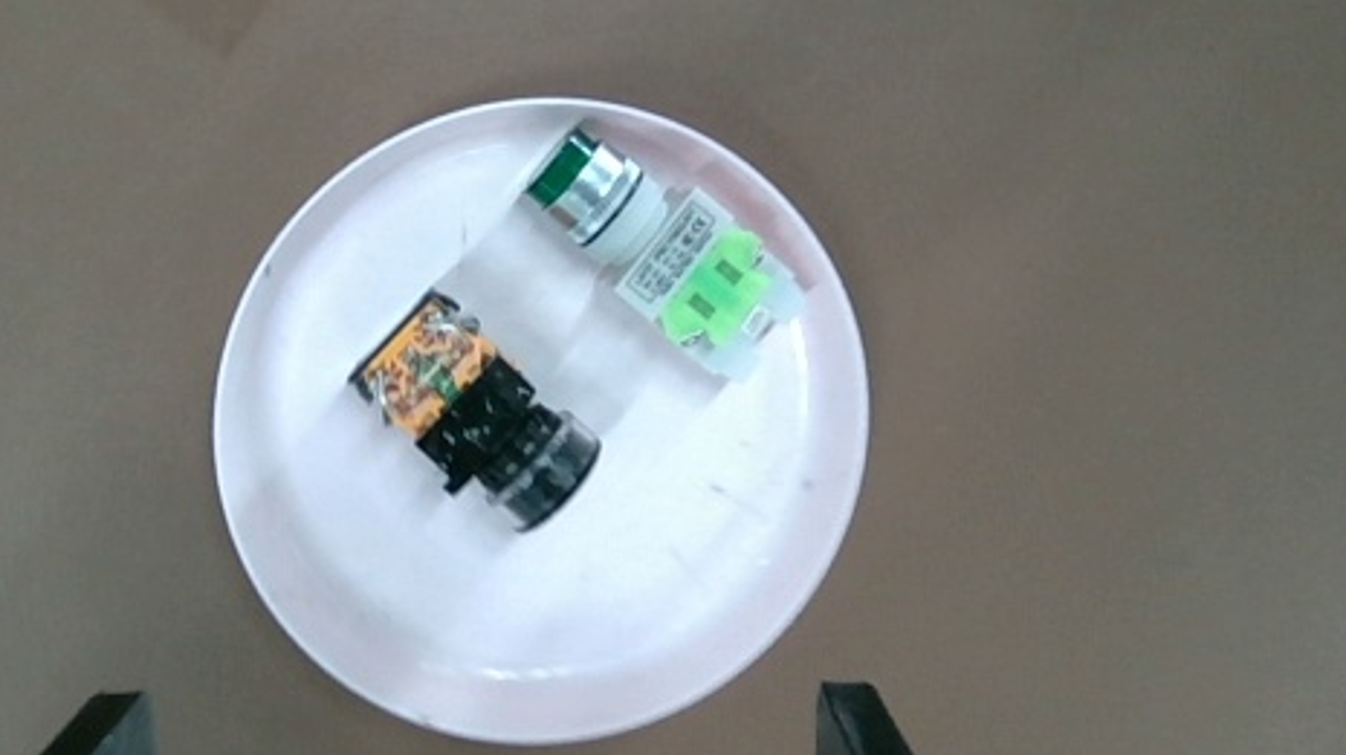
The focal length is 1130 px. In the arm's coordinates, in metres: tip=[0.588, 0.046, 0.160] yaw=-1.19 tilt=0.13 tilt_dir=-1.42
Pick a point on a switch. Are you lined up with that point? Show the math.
Switch: pixel (464, 409)
Where the gripper would land: (458, 464)
Error right in the image ≈ 0.002 m
Error up in the image ≈ 0.015 m
Image right, in the arm's axes = (cos(yaw), sin(yaw)) = (cos(-1.19), sin(-1.19)) = (0.372, -0.928)
Image up, in the arm's axes = (-sin(yaw), cos(yaw)) = (0.928, 0.372)
Move = error right × image right + error up × image up = 0.002 × (0.372, -0.928) + 0.015 × (0.928, 0.372) = (0.015, 0.004) m
Goal = tip + move = (0.588, 0.046) + (0.015, 0.004) = (0.603, 0.050) m
Distance to move = √(0.015² + 0.004²) = 0.016 m
Lined up (within 0.02 m)? 0.016 < 0.02, so yes
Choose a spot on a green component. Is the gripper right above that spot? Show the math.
Green component: pixel (661, 244)
Where the gripper would land: (458, 464)
Error right in the image ≈ 0.056 m
Error up in the image ≈ 0.057 m
Image right, in the arm's axes = (cos(yaw), sin(yaw)) = (cos(-1.19), sin(-1.19)) = (0.372, -0.928)
Image up, in the arm's axes = (-sin(yaw), cos(yaw)) = (0.928, 0.372)
Move = error right × image right + error up × image up = 0.056 × (0.372, -0.928) + 0.057 × (0.928, 0.372) = (0.074, -0.031) m
Goal = tip + move = (0.588, 0.046) + (0.074, -0.031) = (0.662, 0.015) m
Distance to move = √(0.074² + (-0.031)²) = 0.080 m
Lined up (within 0.02 m)? 0.080 ≥ 0.02, so no
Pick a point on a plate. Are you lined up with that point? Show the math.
Plate: pixel (322, 585)
Where the gripper would land: (458, 464)
Error right in the image ≈ -0.040 m
Error up in the image ≈ -0.040 m
Image right, in the arm's axes = (cos(yaw), sin(yaw)) = (cos(-1.19), sin(-1.19)) = (0.372, -0.928)
Image up, in the arm's axes = (-sin(yaw), cos(yaw)) = (0.928, 0.372)
Move = error right × image right + error up × image up = -0.040 × (0.372, -0.928) + (-0.040) × (0.928, 0.372) = (-0.052, 0.022) m
Goal = tip + move = (0.588, 0.046) + (-0.052, 0.022) = (0.536, 0.068) m
Distance to move = √((-0.052)² + 0.022²) = 0.056 m
Lined up (within 0.02 m)? 0.056 ≥ 0.02, so no
